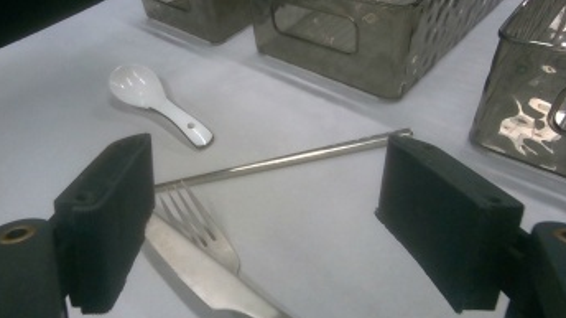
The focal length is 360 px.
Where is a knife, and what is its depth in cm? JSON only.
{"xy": [216, 285], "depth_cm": 17.9}
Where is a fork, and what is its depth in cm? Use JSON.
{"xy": [193, 221], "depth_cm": 22.5}
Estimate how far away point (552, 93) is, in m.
0.176
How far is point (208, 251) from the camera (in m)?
0.204
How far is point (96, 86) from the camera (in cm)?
36.8
